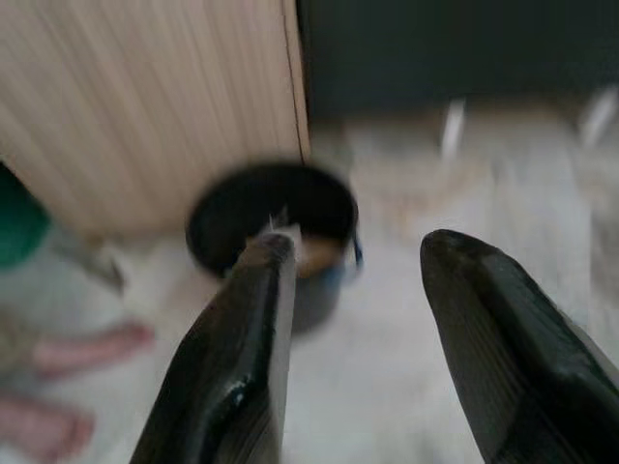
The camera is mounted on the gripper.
The z-distance from the camera to the surface at (x=155, y=94) is 66.2 centimeters.
Between the surface at (x=550, y=73) and the surface at (x=469, y=211), the nearer to the camera turns out to be the surface at (x=550, y=73).
Measured point to point, the surface at (x=39, y=356) and the surface at (x=266, y=268) are 93.1 centimeters apart.
Given the surface at (x=280, y=226) and the surface at (x=266, y=268), the farther one from the lens is the surface at (x=280, y=226).
The distance between the camera and the surface at (x=325, y=109) comes out to 90.2 centimeters.
In the real scene, the surface at (x=325, y=109) and the surface at (x=469, y=211) are separated by 45.0 centimeters, point to point.
Relative to the camera, the surface at (x=39, y=356) sits at a depth of 79.4 centimeters.
